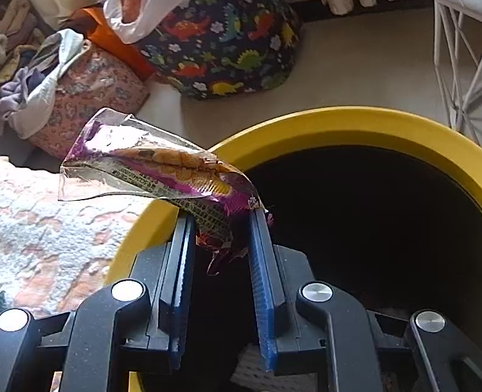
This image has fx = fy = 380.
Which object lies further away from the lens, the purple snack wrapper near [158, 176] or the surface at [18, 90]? The surface at [18, 90]
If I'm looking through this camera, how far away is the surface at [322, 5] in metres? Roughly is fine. ~1.20 m
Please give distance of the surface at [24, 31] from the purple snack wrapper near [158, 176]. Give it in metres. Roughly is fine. ~1.88 m
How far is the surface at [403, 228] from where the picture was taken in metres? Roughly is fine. ~0.27 m
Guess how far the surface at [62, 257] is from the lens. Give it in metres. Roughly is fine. ~0.34 m
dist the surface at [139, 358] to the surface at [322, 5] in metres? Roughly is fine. ~1.38 m
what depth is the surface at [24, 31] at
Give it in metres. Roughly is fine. ~1.48 m
